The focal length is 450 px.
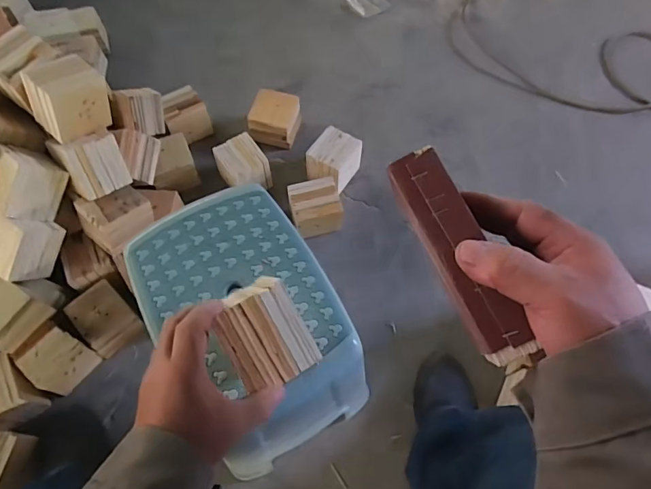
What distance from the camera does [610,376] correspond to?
0.238 metres

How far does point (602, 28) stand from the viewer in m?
1.196

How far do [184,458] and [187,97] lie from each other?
34.13 inches

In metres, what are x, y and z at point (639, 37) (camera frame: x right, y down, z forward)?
(0.801, -0.526, 1.157)

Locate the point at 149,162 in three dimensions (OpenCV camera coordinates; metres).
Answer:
(-0.356, -0.166, 0.921)

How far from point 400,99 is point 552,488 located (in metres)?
1.006

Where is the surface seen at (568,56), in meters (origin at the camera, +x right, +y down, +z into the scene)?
(0.653, -0.505, 1.220)

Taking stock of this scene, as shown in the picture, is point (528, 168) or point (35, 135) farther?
point (528, 168)

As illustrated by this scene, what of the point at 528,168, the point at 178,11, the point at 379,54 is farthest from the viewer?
the point at 178,11

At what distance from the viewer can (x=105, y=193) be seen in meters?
0.808

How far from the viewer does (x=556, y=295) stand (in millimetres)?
249

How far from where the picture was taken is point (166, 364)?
38.4 cm

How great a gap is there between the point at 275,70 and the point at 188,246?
74.0 cm

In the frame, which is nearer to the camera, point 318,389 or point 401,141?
point 318,389

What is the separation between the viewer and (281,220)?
625 mm

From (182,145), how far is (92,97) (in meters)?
0.231

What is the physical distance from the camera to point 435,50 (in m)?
1.204

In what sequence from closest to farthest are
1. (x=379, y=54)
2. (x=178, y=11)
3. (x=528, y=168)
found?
1. (x=528, y=168)
2. (x=379, y=54)
3. (x=178, y=11)

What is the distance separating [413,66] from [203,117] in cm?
55.1

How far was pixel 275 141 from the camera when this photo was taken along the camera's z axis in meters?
1.028

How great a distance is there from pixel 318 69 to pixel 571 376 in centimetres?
106.9

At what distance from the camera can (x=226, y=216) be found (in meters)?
0.628

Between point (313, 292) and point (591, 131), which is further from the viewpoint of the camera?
point (591, 131)
